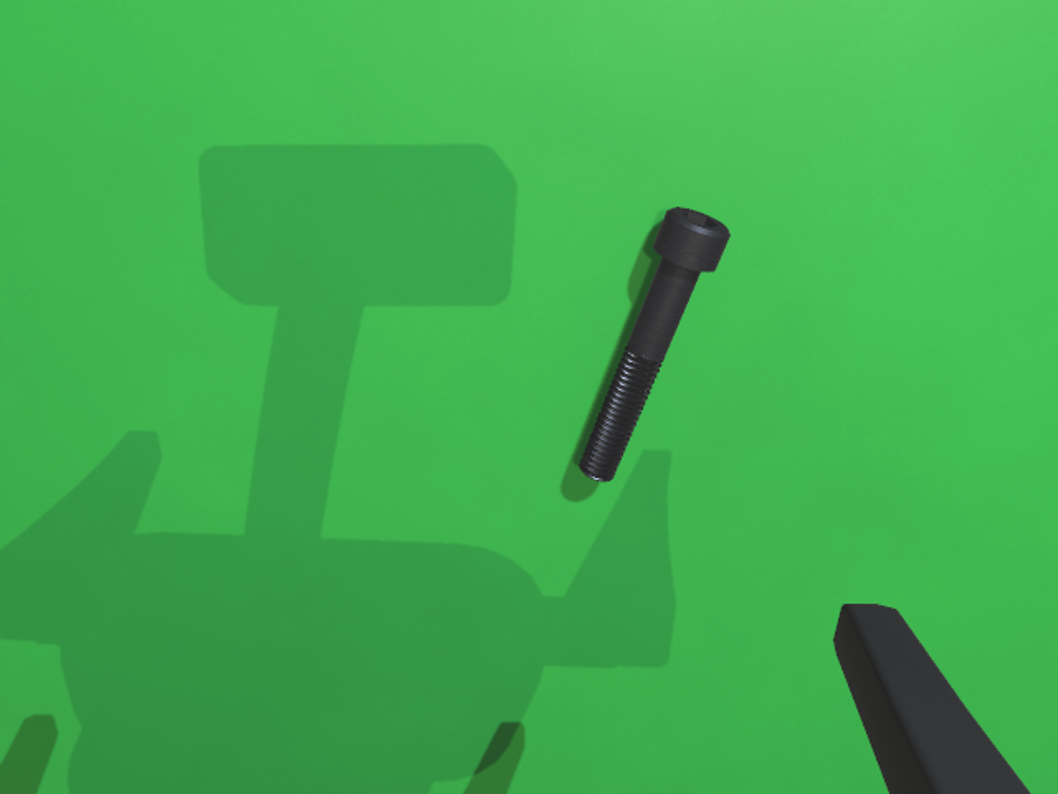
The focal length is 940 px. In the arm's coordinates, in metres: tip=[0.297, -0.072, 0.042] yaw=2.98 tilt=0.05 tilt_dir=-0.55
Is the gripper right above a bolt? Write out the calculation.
Bolt: at (653, 331)
Where the gripper would land: (484, 318)
Offset right in the picture ≈ 0.033 m
Offset up in the picture ≈ 0.003 m
Picture right, in the arm's axes = (cos(yaw), sin(yaw)) = (cos(2.98), sin(2.98)) = (-0.987, 0.161)
Picture up, in the arm's axes = (-sin(yaw), cos(yaw)) = (-0.161, -0.987)
Move = offset right · picture right + offset up · picture up = 0.033 · (-0.987, 0.161) + 0.003 · (-0.161, -0.987) = (-0.033, 0.002) m
Goal = tip + move = (0.297, -0.072) + (-0.033, 0.002) = (0.264, -0.070) m
Length of the move = √((-0.033)² + 0.002²) = 0.033 m
Lined up (within 0.02 m)? 0.033 ≥ 0.02, so no
